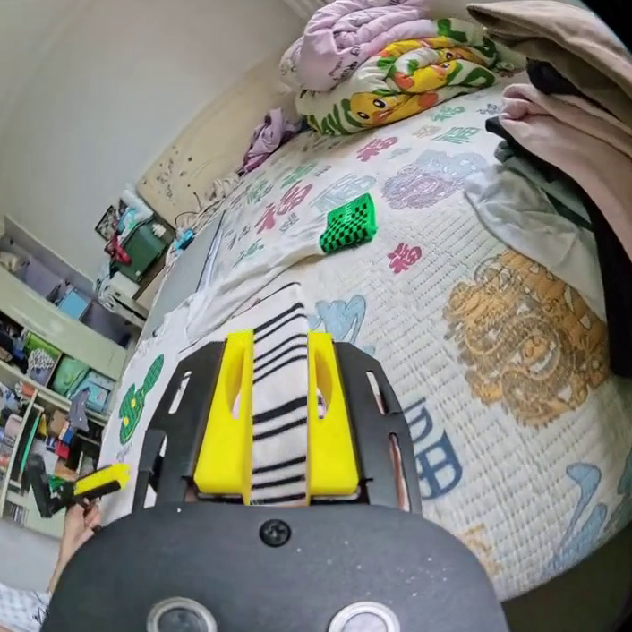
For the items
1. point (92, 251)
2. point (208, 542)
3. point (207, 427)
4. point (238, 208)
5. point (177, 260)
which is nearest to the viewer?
point (208, 542)

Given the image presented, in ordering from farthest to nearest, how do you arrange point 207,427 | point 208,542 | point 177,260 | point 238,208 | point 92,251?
1. point 92,251
2. point 177,260
3. point 238,208
4. point 207,427
5. point 208,542

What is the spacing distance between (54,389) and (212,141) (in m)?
3.036

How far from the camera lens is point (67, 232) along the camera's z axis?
1.906 m

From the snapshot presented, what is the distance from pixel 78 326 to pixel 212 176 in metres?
2.407

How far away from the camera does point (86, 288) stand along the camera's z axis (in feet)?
7.950

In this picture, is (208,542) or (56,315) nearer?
(208,542)

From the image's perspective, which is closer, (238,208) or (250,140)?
(238,208)

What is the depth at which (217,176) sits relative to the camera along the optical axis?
2.051 metres

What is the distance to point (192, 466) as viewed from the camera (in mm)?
54

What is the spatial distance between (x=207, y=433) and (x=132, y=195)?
2.882m

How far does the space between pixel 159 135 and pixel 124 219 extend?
88.1 centimetres

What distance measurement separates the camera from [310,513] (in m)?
0.044

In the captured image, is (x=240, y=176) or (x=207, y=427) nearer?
(x=207, y=427)

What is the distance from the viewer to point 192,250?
1.513 m

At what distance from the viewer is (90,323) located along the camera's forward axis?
2486mm

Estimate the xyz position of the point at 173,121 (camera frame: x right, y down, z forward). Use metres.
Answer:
(-1.203, -1.825, 1.671)

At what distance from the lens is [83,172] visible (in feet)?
5.350

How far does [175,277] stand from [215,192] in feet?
2.971

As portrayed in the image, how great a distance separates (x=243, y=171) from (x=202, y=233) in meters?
0.756

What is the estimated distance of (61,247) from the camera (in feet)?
6.445

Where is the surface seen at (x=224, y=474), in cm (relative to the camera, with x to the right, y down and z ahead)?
(-2.3, 4.1, 5.5)

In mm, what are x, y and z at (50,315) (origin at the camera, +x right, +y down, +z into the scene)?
(-3060, -89, 1871)
